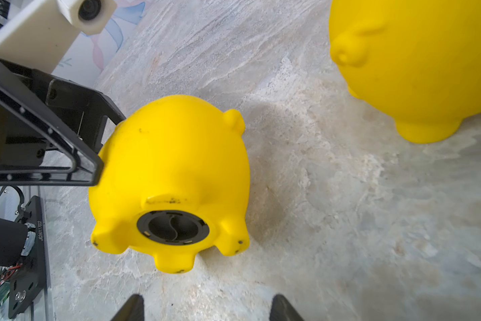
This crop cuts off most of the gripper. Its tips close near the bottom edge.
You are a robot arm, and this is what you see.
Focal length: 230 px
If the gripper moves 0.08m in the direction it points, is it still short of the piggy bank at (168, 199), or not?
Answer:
No
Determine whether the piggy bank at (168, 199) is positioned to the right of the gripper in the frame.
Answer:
No
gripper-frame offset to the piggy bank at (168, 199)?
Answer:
0.021m to the left, 0.030m up and 0.032m forward
